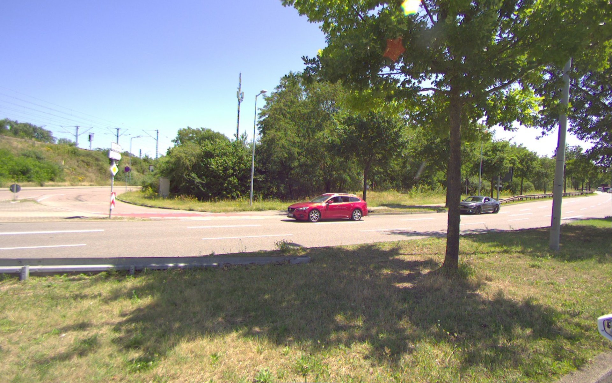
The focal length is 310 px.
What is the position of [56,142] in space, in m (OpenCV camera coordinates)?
(-41.67, -8.12, 51.93)

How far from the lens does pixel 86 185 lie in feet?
136

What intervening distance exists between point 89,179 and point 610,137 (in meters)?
57.8

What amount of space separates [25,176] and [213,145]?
2632cm

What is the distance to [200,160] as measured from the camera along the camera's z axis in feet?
91.9

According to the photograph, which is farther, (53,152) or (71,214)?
(53,152)

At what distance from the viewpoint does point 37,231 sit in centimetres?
1007

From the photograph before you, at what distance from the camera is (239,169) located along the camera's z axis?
28.7 m

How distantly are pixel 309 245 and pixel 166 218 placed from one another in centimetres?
998

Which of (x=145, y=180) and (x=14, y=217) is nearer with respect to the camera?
(x=14, y=217)

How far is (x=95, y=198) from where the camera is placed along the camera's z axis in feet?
87.0

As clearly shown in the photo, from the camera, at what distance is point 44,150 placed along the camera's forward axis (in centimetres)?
4717

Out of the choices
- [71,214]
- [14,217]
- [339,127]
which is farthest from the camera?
[339,127]

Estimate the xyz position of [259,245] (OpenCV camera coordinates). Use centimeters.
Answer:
(-125, 129, 807)

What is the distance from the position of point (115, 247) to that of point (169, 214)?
1020cm

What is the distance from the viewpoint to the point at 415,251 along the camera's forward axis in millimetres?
7223

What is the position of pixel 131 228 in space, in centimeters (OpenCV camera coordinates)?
(-632, 117, 1122)

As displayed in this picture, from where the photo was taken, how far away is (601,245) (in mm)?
8144

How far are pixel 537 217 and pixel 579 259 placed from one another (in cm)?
1480

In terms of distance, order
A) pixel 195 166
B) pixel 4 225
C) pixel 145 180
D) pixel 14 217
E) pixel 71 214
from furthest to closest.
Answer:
pixel 145 180 > pixel 195 166 > pixel 71 214 > pixel 14 217 > pixel 4 225

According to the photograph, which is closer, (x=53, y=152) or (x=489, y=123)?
(x=489, y=123)

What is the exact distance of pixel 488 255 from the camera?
723cm

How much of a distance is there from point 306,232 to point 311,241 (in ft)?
6.95
